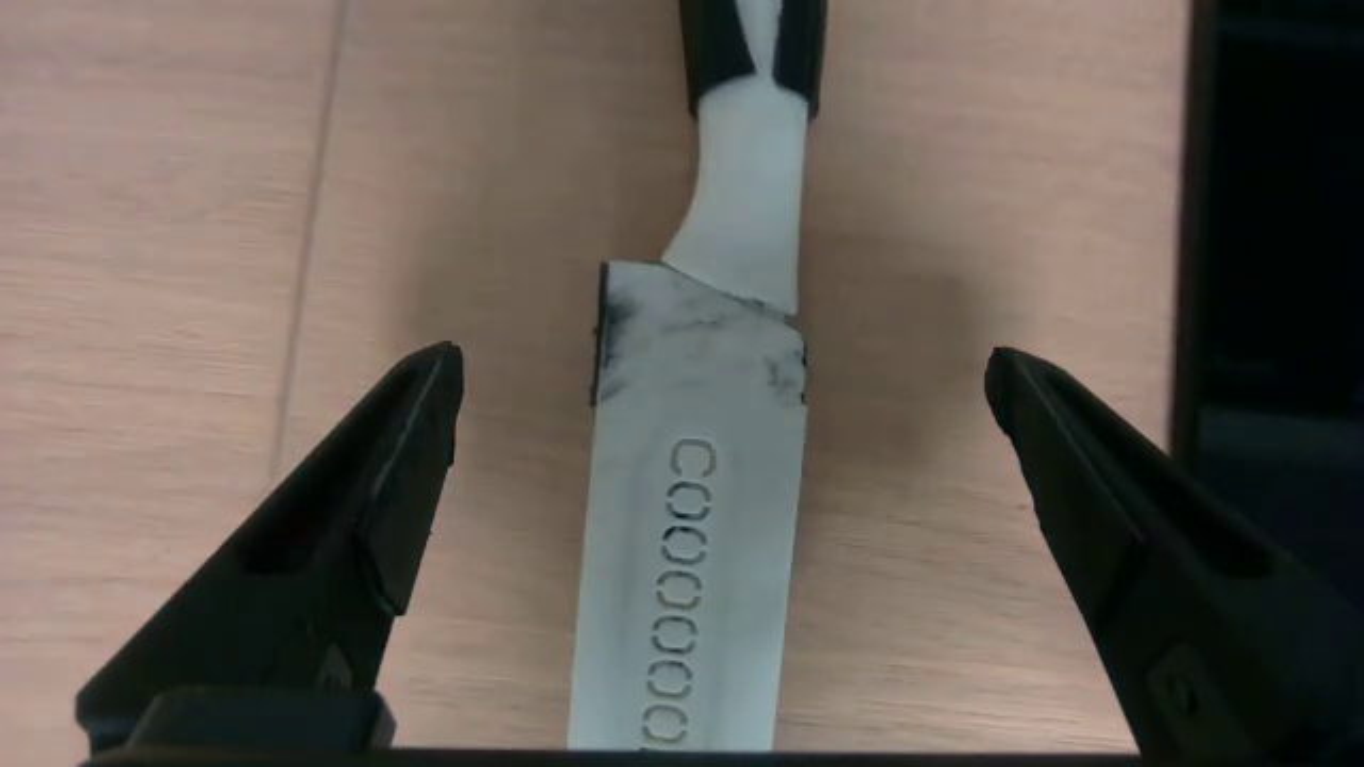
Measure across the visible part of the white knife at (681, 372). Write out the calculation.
True size ≈ 4.3 cm
Edge pixels: (597, 366), (804, 381)
Size in the image = √((804 - 597)² + (381 - 366)²) = 208 px
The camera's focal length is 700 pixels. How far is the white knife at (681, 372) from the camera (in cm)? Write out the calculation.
Distance = focal length × true size / size in the image = 700 × 4.3 / 208 = 14.5 cm
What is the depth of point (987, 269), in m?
0.17
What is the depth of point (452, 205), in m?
0.17
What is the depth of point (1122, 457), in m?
0.09
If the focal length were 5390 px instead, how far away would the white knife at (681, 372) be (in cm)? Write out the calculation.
Distance = focal length × true size / size in the image = 5390 × 4.3 / 208 = 111.4 cm
